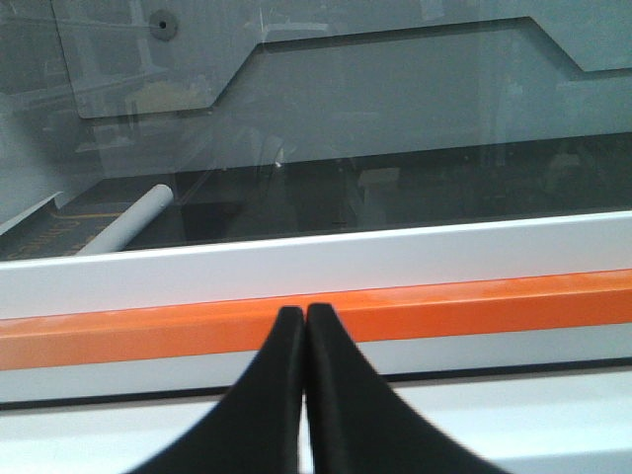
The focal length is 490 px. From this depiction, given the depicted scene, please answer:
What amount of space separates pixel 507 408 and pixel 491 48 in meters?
0.811

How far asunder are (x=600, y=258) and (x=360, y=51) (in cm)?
73.5

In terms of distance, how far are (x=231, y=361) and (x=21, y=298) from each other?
136 mm

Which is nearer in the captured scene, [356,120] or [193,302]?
[193,302]

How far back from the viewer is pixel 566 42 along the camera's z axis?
91.6cm

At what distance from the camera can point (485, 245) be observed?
0.289 metres

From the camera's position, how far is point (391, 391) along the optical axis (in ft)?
0.255

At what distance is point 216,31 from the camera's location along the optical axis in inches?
36.11

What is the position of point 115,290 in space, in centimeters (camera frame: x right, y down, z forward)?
(-11.6, 4.6, 30.2)

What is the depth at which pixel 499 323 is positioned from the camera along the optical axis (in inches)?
11.08

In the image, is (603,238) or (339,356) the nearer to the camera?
(339,356)

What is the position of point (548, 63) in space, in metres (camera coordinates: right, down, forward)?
(0.474, -0.294, 0.941)

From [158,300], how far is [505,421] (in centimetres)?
21.9

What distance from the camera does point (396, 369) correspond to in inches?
12.47

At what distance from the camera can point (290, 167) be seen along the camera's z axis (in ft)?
3.237

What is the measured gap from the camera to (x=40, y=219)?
75.0 centimetres

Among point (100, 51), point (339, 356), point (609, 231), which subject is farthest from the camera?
point (100, 51)

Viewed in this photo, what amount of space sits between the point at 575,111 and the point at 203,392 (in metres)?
0.950

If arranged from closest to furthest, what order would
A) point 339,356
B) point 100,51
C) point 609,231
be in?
point 339,356, point 609,231, point 100,51

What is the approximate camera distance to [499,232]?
0.939 ft

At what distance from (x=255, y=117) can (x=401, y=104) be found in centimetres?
29.6

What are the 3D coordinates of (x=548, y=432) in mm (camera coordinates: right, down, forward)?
(139, 122, 277)
